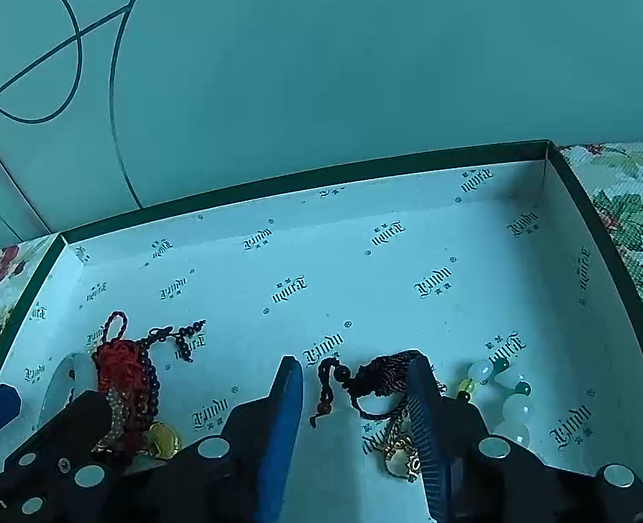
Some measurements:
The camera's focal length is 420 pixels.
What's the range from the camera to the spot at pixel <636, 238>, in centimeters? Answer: 17.4 centimeters.
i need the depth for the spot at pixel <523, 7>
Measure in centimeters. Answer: 21.2 centimeters.
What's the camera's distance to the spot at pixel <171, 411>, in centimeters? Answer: 18.2 centimeters.
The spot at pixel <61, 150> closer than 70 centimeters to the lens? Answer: Yes.
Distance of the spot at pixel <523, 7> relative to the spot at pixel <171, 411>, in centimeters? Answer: 31.4 centimeters.
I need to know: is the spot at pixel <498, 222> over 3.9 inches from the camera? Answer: Yes.
